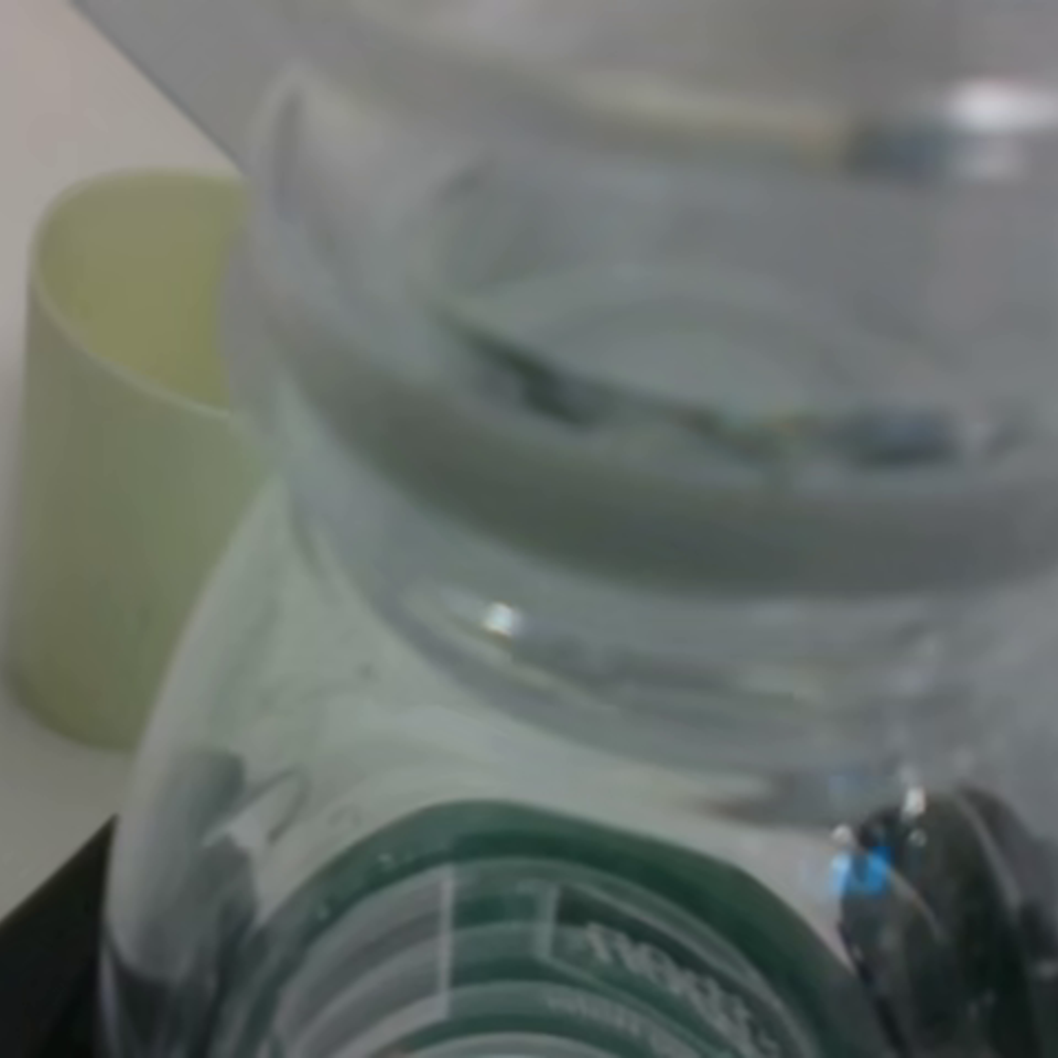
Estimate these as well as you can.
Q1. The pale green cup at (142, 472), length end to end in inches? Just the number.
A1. 5.0

